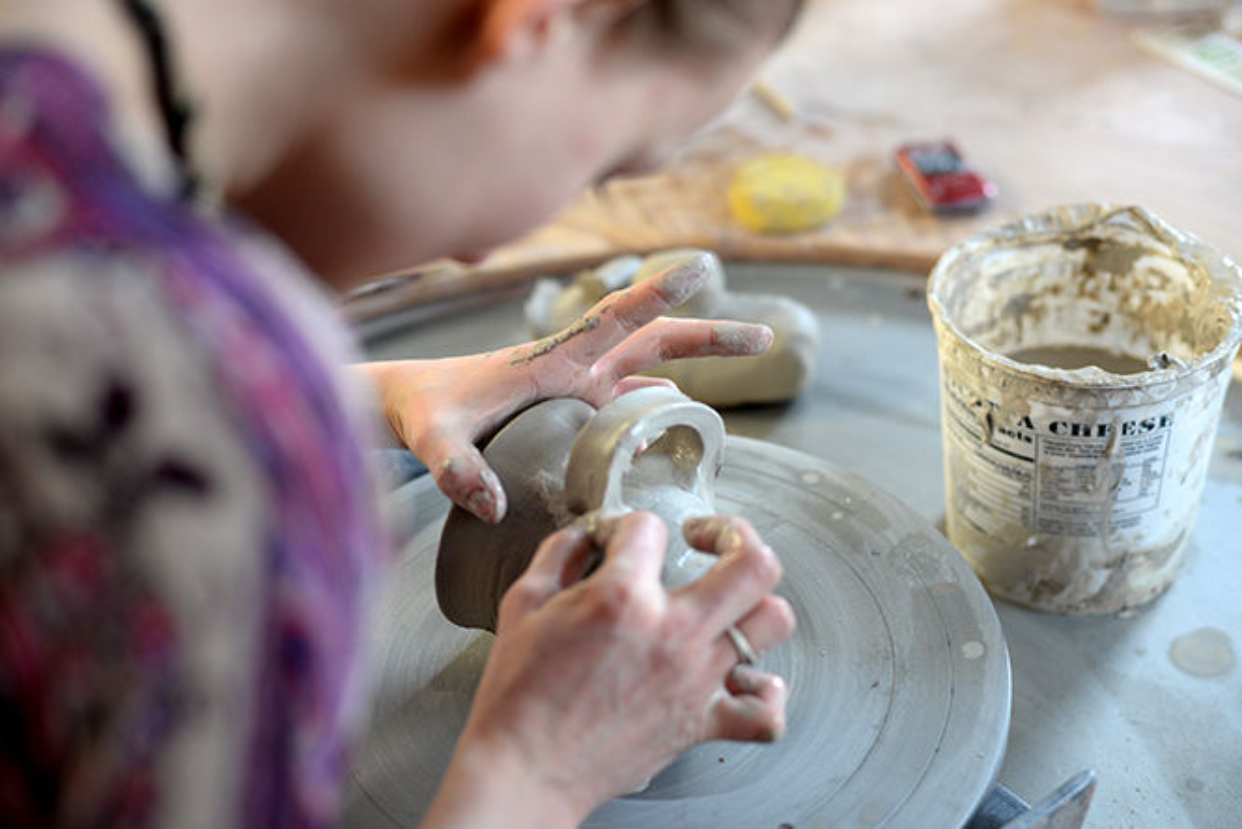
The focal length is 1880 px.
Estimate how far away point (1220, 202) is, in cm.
124.4
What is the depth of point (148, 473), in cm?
52.6
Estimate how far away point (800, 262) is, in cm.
119.4
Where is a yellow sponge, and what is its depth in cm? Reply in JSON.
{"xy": [785, 193], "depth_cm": 121.4}
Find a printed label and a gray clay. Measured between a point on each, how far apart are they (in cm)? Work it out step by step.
Printed label: at (1054, 465), depth ~ 86.5 cm
Gray clay: at (578, 486), depth ~ 77.2 cm
Offset in the image plane ~ 21.8 cm
Depth offset = 86.5 - 77.2 = 9.3 cm
Distance = sqrt(offset in the image plane**2 + depth offset**2) = sqrt(21.8**2 + 9.3**2) = 23.7 cm
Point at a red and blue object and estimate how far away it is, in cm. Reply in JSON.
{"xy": [942, 178], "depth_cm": 126.0}
